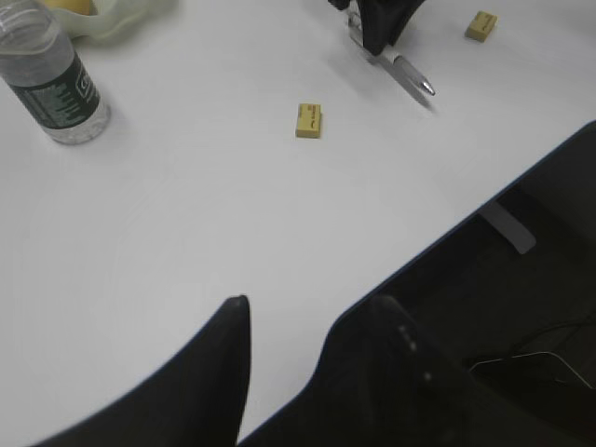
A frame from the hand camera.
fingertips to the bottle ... 332 millimetres
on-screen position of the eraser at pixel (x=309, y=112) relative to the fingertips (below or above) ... above
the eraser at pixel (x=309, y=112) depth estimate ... 422 millimetres
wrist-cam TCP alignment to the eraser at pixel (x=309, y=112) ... right: 6 millimetres; up: 4 millimetres
